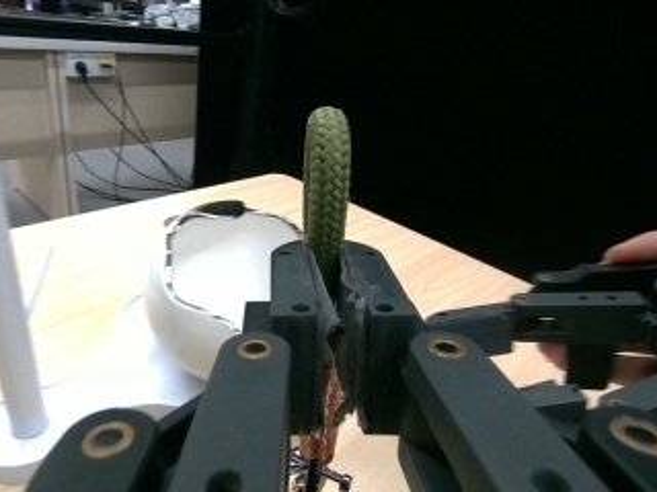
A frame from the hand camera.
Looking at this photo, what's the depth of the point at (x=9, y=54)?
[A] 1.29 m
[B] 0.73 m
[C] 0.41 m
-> [A] 1.29 m
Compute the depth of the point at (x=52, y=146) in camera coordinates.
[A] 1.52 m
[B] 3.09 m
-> [A] 1.52 m
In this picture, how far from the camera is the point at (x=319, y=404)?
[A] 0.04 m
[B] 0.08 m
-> [B] 0.08 m
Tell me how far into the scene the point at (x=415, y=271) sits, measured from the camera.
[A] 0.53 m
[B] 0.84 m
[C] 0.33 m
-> [A] 0.53 m
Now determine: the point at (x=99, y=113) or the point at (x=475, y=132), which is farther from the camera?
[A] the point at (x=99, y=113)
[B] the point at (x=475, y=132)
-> [A] the point at (x=99, y=113)
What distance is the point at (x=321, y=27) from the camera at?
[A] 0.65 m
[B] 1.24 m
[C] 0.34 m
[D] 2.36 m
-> [B] 1.24 m
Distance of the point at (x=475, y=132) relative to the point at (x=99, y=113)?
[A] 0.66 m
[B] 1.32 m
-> [B] 1.32 m
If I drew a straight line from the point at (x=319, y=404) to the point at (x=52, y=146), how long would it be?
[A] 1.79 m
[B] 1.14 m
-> [A] 1.79 m
